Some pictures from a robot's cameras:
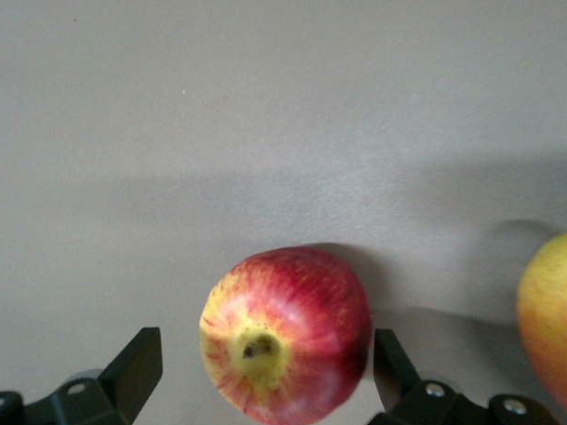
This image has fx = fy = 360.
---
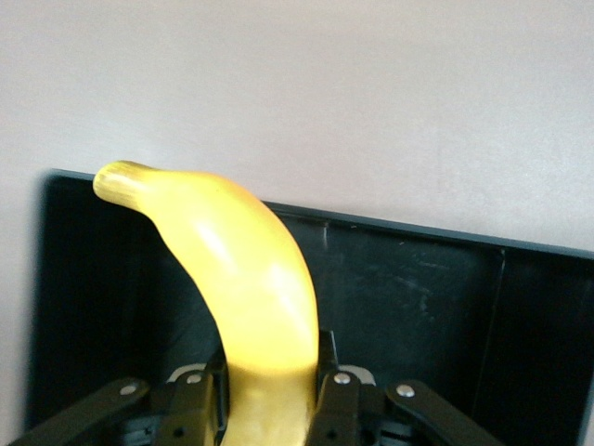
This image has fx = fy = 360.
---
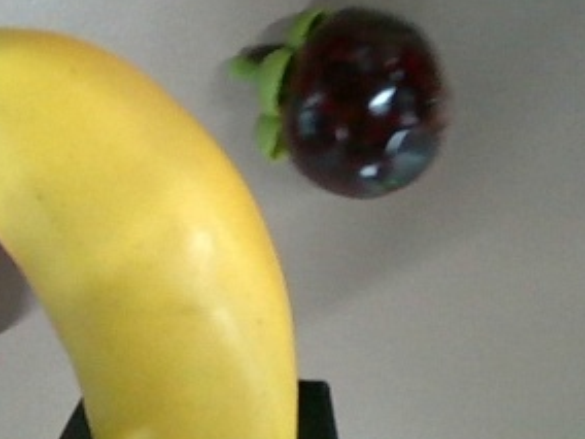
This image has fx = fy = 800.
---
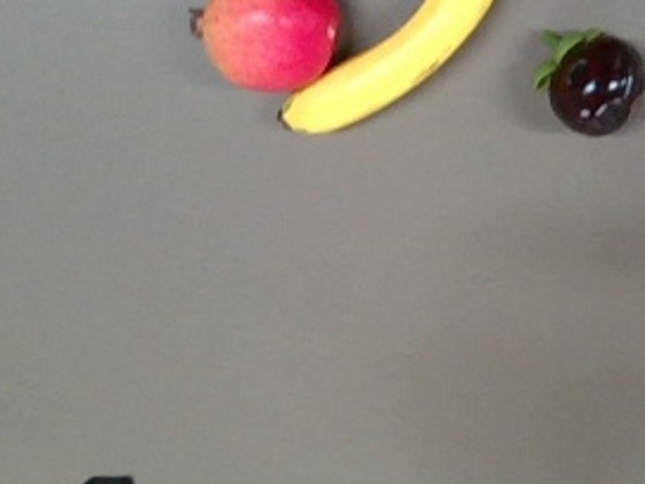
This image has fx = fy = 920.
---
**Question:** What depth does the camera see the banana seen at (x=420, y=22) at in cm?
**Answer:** 53.9 cm

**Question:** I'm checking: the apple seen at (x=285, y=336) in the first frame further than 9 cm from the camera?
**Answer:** yep

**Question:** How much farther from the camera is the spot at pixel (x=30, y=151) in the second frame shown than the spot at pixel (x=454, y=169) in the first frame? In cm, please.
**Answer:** 15.2 cm

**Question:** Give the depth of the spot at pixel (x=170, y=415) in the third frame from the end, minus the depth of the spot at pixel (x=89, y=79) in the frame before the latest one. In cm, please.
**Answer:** -2.9 cm

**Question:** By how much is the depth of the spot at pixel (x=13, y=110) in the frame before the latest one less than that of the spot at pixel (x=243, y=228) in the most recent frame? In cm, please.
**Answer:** 51.5 cm

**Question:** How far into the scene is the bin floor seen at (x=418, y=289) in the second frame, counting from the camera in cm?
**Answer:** 29.1 cm

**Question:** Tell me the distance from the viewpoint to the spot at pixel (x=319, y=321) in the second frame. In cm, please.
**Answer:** 29.9 cm

